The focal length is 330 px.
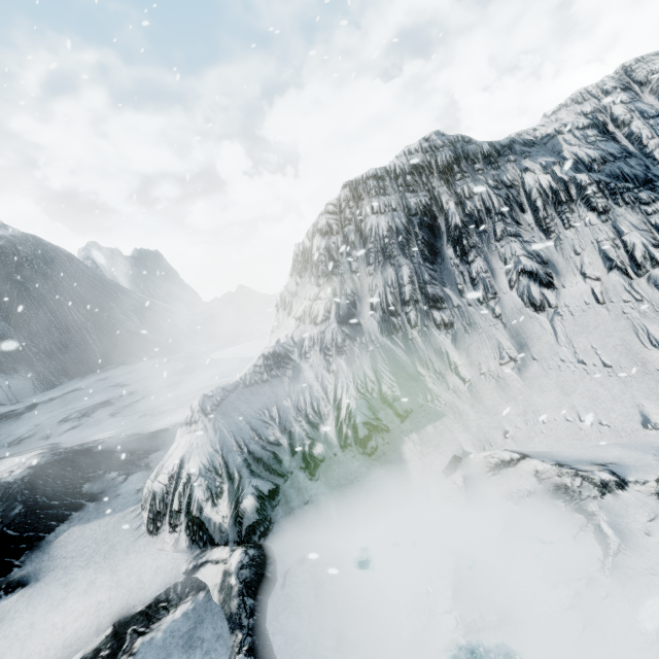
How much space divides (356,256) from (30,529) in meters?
6.70

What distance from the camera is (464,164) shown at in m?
7.45

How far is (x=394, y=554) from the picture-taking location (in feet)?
10.4

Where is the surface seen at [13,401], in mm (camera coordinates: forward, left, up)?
(15766, 15101, -3424)

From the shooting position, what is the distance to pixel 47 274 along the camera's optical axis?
21625 millimetres

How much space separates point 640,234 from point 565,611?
19.6ft

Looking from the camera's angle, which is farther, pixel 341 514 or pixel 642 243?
pixel 642 243

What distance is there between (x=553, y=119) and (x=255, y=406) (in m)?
10.8

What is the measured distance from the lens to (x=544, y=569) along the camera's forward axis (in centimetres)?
263

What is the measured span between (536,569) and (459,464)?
1297 mm

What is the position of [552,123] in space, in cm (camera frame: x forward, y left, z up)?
(895, -605, 560)

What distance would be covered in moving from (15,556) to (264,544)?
3.19 metres

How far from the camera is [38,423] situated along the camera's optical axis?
10.8 meters

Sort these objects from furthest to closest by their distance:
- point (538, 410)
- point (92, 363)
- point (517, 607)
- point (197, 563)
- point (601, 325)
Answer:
point (92, 363)
point (601, 325)
point (538, 410)
point (197, 563)
point (517, 607)

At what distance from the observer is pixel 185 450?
4469 millimetres

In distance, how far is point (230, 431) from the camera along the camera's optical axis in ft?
15.3

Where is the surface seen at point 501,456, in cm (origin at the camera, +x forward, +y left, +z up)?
(378, -198, -146)

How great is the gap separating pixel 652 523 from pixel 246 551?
3.48 meters

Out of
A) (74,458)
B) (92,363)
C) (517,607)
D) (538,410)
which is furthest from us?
(92,363)

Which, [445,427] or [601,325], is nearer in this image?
[445,427]

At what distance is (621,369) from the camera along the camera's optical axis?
4.37m

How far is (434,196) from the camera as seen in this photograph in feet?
23.7
